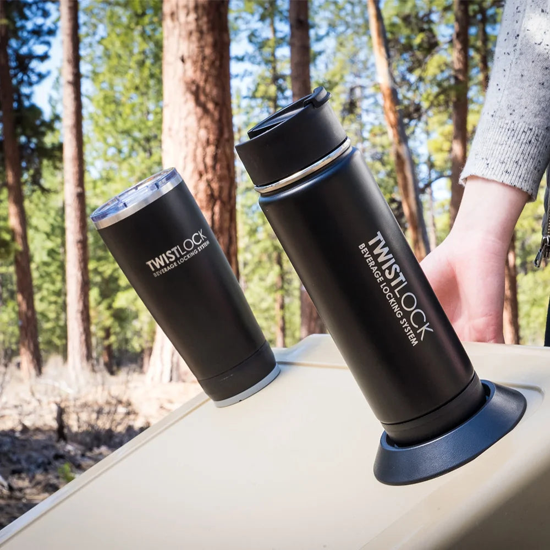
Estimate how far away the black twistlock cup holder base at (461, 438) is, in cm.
64.8
